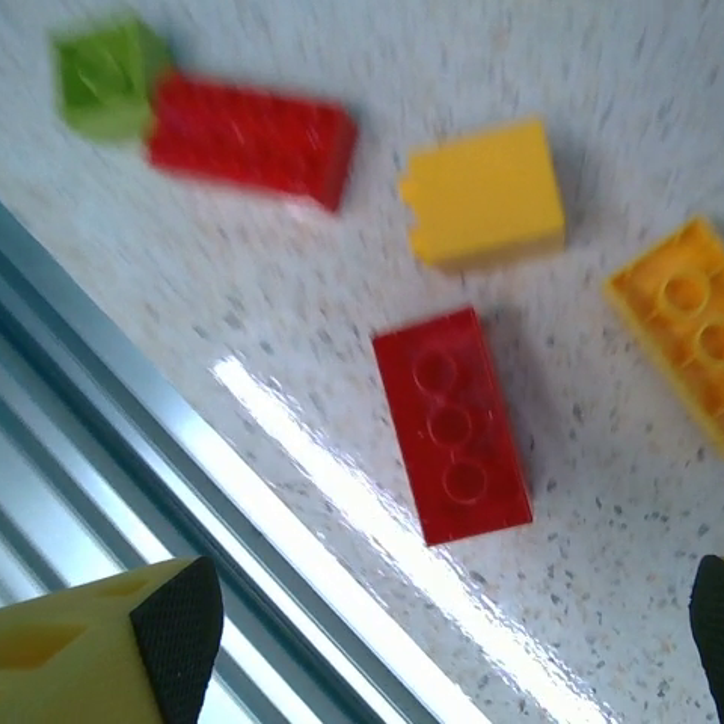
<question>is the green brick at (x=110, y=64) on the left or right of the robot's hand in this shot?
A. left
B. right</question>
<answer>A</answer>
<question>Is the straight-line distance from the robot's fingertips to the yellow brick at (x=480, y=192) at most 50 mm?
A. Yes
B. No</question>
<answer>B</answer>
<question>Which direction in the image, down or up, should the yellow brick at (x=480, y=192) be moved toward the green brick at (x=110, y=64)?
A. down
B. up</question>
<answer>B</answer>
